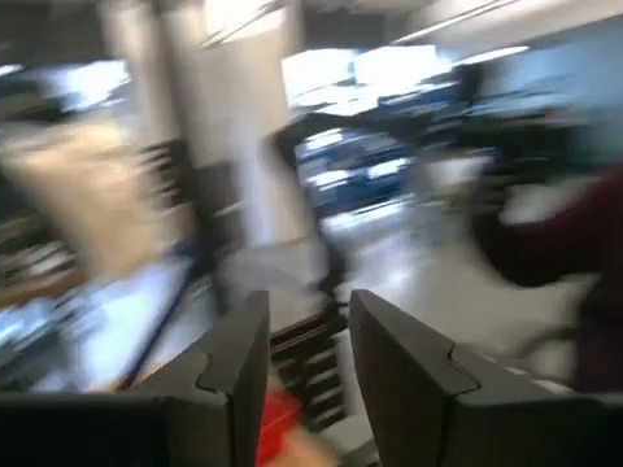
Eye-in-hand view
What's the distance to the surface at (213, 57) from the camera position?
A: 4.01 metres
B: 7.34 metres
A
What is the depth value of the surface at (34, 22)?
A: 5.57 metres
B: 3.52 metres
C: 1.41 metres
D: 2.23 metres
B
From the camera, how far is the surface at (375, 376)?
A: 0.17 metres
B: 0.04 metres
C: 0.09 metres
C
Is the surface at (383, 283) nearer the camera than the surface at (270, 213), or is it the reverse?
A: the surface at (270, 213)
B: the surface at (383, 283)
B
